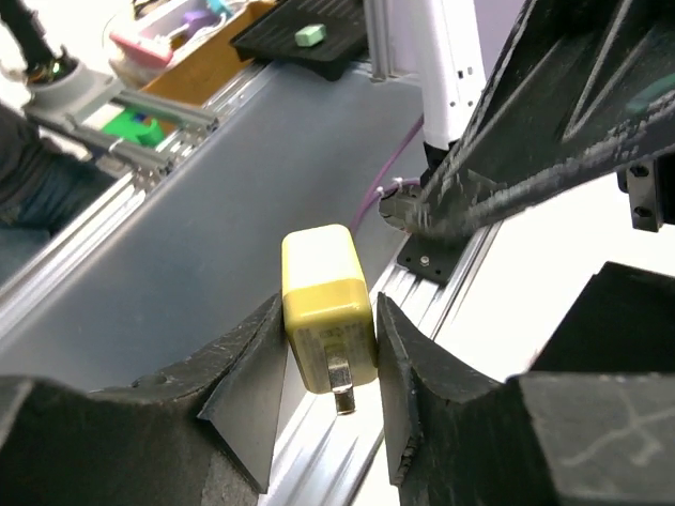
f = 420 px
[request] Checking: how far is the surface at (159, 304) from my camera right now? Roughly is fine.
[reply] 562 mm, roughly.
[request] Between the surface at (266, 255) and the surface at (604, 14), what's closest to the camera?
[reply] That's the surface at (604, 14).
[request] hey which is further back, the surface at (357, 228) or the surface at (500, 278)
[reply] I'd go with the surface at (357, 228).
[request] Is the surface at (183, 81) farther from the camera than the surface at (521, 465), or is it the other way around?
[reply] the surface at (183, 81)
